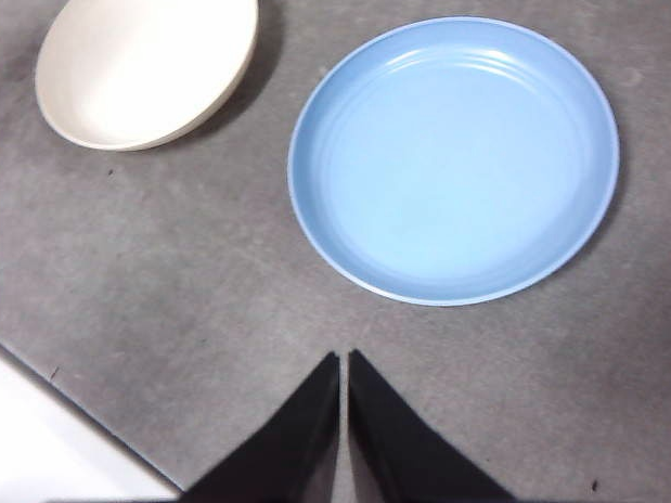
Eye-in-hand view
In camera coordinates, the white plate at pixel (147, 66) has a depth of 41.6 centimeters.
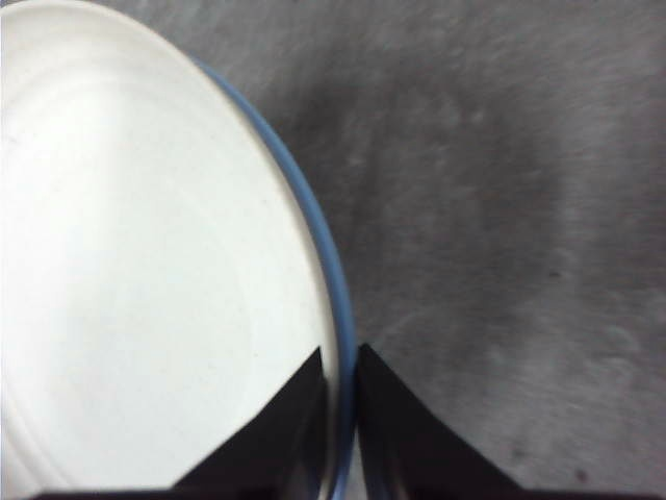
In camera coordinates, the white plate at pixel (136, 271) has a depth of 16.0 centimeters.
